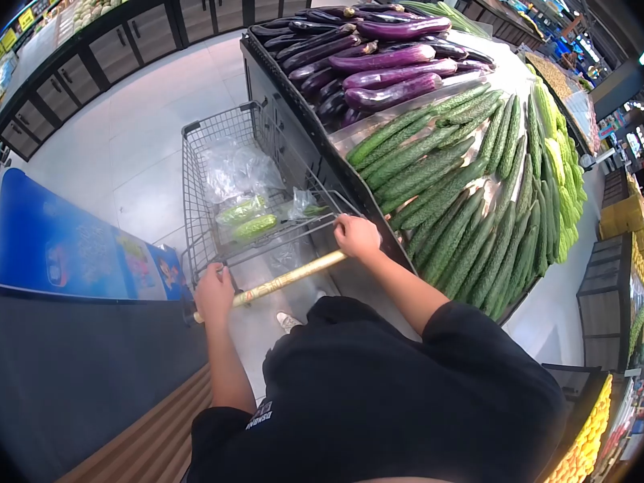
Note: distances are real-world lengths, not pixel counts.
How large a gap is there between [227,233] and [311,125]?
565 millimetres

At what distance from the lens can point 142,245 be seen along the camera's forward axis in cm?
89.0

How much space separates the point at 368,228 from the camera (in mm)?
546

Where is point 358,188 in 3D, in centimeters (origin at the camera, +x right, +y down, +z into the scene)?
(10.3, -15.2, 68.9)

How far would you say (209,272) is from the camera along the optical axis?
485 millimetres

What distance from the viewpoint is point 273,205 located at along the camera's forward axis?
3.459 ft

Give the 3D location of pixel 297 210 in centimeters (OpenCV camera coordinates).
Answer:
(-8.5, -10.9, 86.6)

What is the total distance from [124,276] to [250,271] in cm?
78.1

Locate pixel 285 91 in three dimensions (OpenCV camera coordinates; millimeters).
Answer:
(-125, -524, 742)

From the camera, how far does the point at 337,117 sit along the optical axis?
66.3 cm

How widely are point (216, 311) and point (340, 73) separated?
0.726 meters

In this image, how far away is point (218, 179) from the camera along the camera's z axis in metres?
0.998

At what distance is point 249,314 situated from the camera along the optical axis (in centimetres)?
126.2

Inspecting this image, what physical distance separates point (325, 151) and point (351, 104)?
0.568 ft

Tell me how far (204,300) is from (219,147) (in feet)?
2.552

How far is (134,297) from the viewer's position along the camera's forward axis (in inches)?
25.85

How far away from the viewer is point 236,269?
1.349 m
